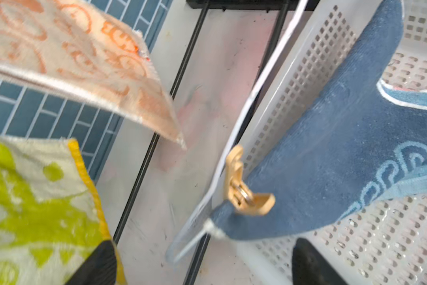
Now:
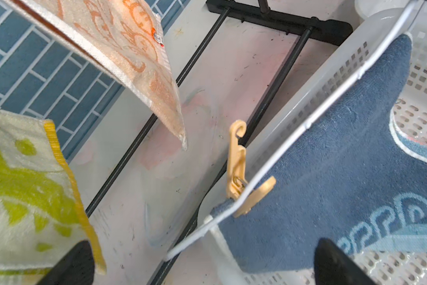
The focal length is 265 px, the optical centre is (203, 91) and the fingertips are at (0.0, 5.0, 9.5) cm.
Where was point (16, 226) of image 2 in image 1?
[44, 267]
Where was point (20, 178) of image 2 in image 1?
[46, 213]
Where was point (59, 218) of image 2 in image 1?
[83, 244]
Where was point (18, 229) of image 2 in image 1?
[46, 269]
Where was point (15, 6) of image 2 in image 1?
out of view
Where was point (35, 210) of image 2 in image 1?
[60, 246]
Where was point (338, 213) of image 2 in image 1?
[345, 179]
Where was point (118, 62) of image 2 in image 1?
[101, 93]
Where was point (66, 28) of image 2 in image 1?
[48, 80]
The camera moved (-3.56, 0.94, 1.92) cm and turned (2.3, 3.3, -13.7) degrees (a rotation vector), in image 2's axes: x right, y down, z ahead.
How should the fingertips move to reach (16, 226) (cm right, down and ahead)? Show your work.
Same point in image 1: (44, 267)
Lens distortion: small, but non-square pixels can throw off triangulation
Depth by eye ≈ 22.7 cm
Right of the camera ≈ -16.0 cm
Down from the camera ≈ 10.7 cm
From the fingertips = (right, down, depth) − fingertips = (-16.0, 10.7, 22.7) − (0.0, 5.0, 9.5) = (-16.0, 5.7, 13.2) cm
Between the fingers? no
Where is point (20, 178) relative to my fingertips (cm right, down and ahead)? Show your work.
Same point in image 1: (46, 213)
Lens distortion: small, but non-square pixels can throw off triangulation
Depth by eye ≈ 26.7 cm
Right of the camera ≈ -18.4 cm
Down from the camera ≈ 8.1 cm
From the fingertips = (right, down, depth) − fingertips = (-18.4, 8.1, 26.7) − (0.0, 5.0, 9.5) = (-18.4, 3.1, 17.2) cm
Between the fingers? no
